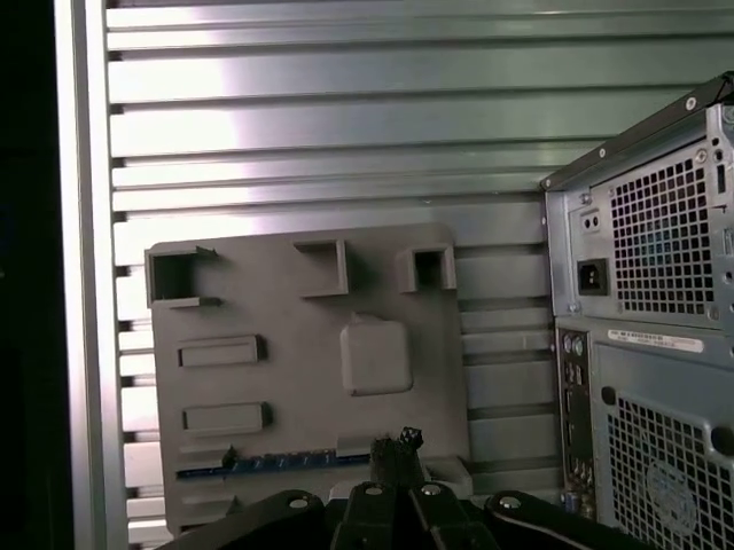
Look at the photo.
Say the depth of the grey fixture plate located at column 288, row 298. (in cm) Number only.
=> 32.2
Say the depth of the spot at column 710, row 370. (in cm) Number only.
=> 18.7
Say the depth of the spot at column 462, row 291. (in cm) Number only.
=> 33.5
Say the depth of the spot at column 592, row 493. (in cm) Number only.
=> 28.5
Say the depth of the spot at column 484, row 299. (in cm) Number only.
=> 33.6
Say the depth of the spot at column 321, row 149. (in cm) Number only.
=> 33.4
